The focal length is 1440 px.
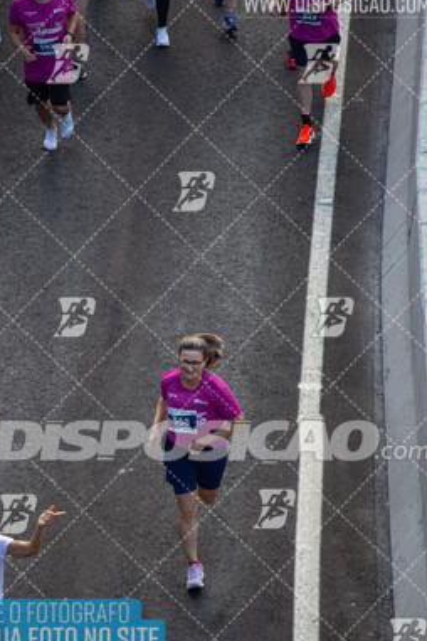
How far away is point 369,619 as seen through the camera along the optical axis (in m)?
10.4

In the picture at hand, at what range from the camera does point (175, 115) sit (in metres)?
16.0

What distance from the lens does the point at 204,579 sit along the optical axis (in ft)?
35.1

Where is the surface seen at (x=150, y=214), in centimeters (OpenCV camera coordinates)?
(-64, -107, 1458)

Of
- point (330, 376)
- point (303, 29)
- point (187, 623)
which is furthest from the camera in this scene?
point (303, 29)

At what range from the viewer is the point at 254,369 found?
12.6 m

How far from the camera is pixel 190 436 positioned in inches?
408

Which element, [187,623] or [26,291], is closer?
[187,623]

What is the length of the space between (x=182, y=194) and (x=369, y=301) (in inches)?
99.7

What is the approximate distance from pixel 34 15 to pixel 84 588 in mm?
6554

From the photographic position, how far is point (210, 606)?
10494 millimetres

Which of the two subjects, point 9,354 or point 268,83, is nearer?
point 9,354

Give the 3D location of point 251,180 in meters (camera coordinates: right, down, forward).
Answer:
(0.39, -1.44, 14.96)

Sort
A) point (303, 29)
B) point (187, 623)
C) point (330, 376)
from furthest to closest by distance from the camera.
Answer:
point (303, 29)
point (330, 376)
point (187, 623)

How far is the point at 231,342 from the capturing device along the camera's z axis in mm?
12902

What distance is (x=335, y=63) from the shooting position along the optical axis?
50.5 ft

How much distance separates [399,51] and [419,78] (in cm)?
165

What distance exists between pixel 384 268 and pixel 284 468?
2.87m

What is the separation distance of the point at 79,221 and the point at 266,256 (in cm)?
197

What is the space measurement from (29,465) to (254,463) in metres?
1.83

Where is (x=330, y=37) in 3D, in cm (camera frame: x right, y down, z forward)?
(121, -293, 1507)

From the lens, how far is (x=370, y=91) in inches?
644
